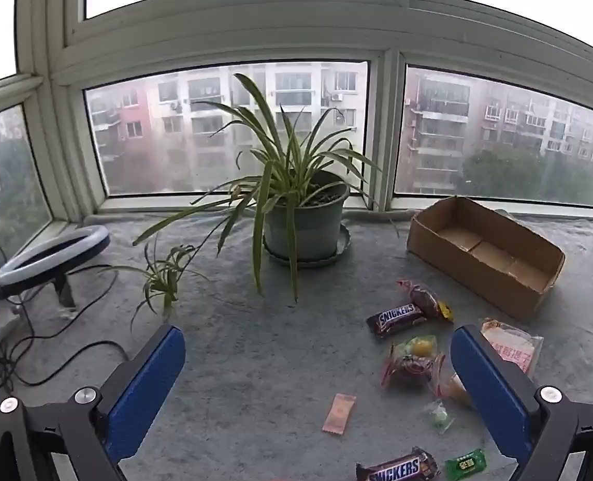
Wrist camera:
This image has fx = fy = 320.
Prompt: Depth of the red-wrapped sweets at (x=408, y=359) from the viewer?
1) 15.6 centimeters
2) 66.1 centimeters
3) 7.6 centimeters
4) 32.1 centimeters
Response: 4)

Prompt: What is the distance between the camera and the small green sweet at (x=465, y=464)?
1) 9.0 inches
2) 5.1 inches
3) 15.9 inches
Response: 1)

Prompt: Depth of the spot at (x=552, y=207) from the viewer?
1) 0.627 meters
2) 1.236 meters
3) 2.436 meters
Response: 1)

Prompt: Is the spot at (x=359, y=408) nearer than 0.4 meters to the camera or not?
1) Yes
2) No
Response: 1)

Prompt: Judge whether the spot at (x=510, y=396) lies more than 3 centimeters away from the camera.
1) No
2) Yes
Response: 2)

